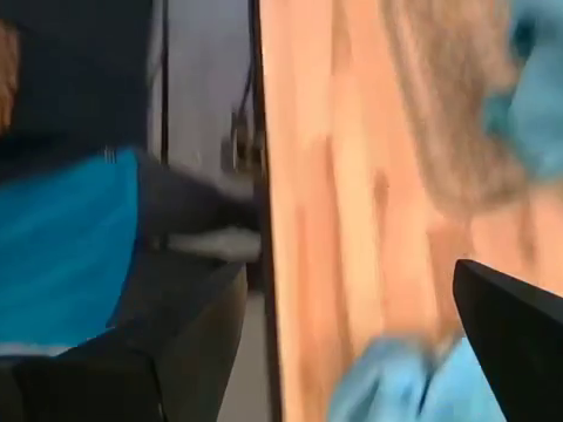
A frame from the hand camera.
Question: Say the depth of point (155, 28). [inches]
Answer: 97.1 in or so.

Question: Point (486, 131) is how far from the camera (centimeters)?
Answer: It's about 30.8 cm away.

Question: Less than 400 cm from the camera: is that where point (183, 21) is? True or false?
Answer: True

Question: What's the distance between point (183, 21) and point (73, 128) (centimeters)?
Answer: About 89.5 cm, straight-line.

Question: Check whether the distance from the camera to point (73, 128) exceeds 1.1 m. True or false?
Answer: True

